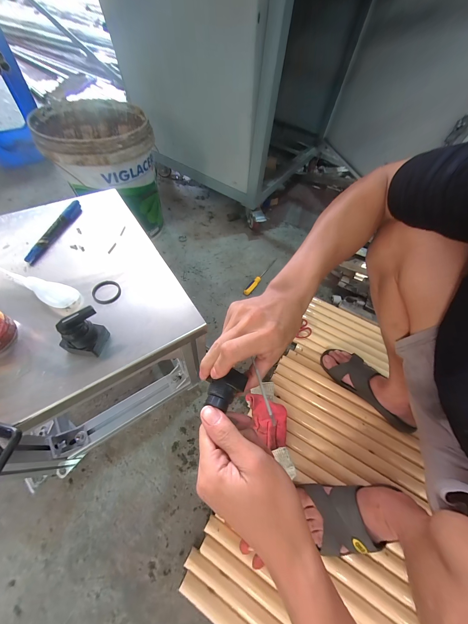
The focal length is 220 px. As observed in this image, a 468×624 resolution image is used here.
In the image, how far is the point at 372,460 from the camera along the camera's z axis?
0.485 meters

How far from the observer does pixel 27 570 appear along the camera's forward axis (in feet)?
1.298

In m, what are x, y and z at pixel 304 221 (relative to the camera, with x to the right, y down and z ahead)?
(0.337, -0.433, 1.039)

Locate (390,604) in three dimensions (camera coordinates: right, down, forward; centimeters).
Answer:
(26.8, 50.2, 37.4)

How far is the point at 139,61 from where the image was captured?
0.563m

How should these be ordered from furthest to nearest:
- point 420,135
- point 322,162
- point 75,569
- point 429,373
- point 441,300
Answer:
1. point 322,162
2. point 420,135
3. point 75,569
4. point 429,373
5. point 441,300

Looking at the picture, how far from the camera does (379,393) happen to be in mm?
511

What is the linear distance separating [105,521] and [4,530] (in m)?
0.189

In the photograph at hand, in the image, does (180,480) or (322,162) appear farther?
(322,162)

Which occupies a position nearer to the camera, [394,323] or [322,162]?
[394,323]

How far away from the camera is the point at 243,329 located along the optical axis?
0.682 ft

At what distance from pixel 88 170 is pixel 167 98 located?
1.200 feet

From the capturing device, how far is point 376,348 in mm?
663

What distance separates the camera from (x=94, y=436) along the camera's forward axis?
385mm

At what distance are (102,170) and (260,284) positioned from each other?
22.19 inches

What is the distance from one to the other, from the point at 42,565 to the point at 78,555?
60 mm

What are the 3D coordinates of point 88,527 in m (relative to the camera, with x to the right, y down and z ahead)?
(-0.286, 0.424, 0.428)

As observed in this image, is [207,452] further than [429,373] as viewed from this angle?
No

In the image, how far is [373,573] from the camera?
0.402m

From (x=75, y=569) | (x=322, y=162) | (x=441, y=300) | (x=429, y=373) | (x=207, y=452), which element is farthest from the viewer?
(x=322, y=162)

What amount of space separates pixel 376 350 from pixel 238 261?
54.4 centimetres

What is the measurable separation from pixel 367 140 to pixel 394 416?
1.285 metres

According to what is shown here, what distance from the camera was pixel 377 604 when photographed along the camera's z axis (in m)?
0.376
